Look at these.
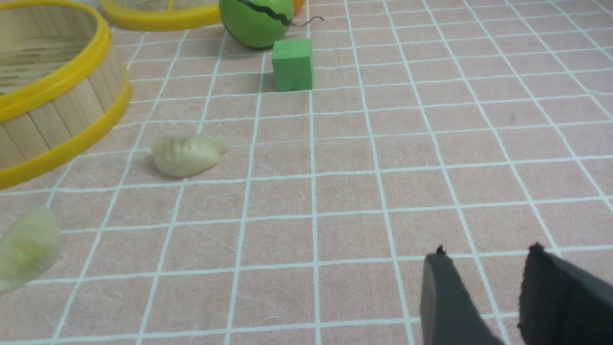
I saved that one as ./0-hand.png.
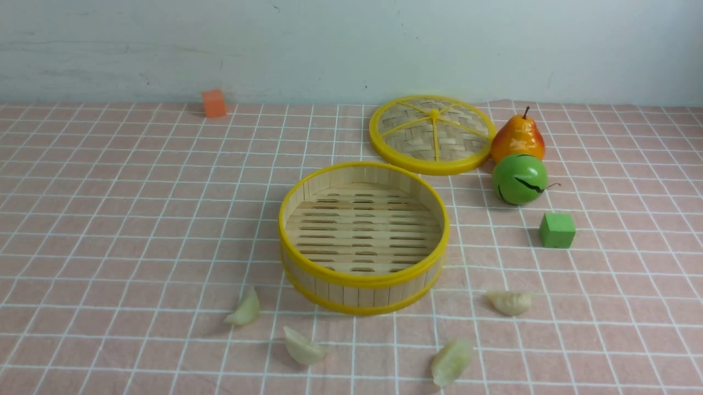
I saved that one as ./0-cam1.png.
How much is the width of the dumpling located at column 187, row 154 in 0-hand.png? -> 1.3 inches
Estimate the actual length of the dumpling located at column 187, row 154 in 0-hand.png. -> 2.1 inches
